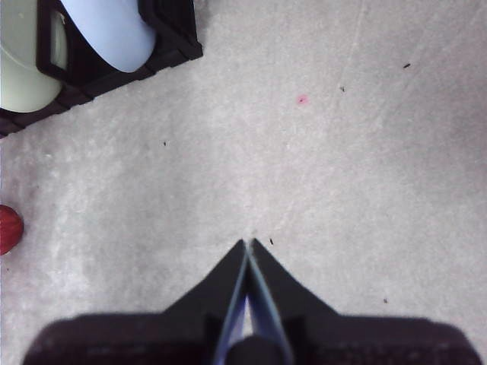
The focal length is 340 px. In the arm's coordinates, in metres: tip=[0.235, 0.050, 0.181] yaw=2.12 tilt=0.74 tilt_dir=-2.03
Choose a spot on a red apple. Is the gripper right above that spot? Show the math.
Red apple: pixel (11, 222)
Where the gripper would land: (337, 257)
Error right in the picture ~ -0.415 m
Error up in the picture ~ 0.044 m
Picture right, in the arm's axes = (cos(yaw), sin(yaw)) = (cos(2.12), sin(2.12)) = (-0.522, 0.853)
Picture up, in the arm's axes = (-sin(yaw), cos(yaw)) = (-0.853, -0.522)
Move = error right * picture right + error up * picture up = -0.415 * (-0.522, 0.853) + 0.044 * (-0.853, -0.522) = (0.179, -0.377) m
Goal = tip + move = (0.235, 0.050) + (0.179, -0.377) = (0.414, -0.327) m
Distance to move = sqrt(0.179**2 + (-0.377)**2) = 0.417 m
Lined up (within 0.02 m)? 0.417 >= 0.02, so no
